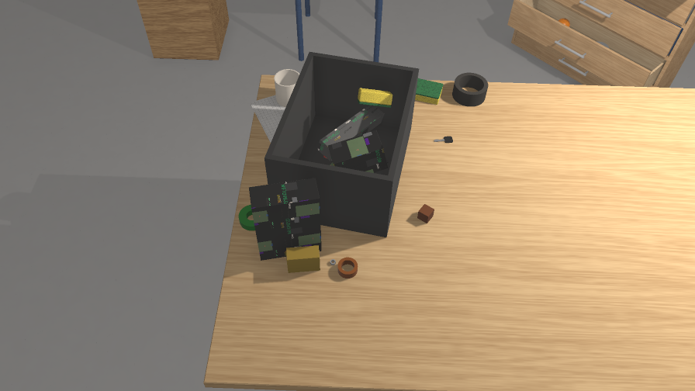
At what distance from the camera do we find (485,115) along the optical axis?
1.799 meters

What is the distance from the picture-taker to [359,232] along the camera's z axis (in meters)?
1.523

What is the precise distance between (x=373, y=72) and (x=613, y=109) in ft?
2.518

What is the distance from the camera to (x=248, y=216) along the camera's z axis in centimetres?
155.0

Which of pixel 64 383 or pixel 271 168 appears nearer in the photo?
pixel 271 168

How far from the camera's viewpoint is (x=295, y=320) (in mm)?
1370

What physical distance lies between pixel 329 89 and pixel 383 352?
2.481 ft

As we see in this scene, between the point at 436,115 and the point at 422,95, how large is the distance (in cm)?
7.4

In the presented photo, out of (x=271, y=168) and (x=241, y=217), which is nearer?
(x=271, y=168)

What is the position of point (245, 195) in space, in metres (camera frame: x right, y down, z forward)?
(-0.270, 0.001, 1.595)

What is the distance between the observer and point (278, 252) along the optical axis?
145.6cm

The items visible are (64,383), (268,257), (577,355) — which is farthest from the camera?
(64,383)

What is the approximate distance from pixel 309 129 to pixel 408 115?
373 mm

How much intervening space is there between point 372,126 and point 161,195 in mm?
1232

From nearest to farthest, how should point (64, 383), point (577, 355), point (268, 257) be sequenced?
point (577, 355) < point (268, 257) < point (64, 383)

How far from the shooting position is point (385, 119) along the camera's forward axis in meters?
1.737

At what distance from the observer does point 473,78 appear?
184.9 cm

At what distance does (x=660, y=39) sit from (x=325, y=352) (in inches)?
82.38

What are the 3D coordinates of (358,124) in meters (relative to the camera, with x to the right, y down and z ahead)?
(0.029, -0.186, 1.578)

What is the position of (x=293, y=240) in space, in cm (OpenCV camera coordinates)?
(-12.8, 10.6, 142.8)

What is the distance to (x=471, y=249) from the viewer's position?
4.915 feet

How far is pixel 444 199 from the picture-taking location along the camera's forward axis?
159.6 cm
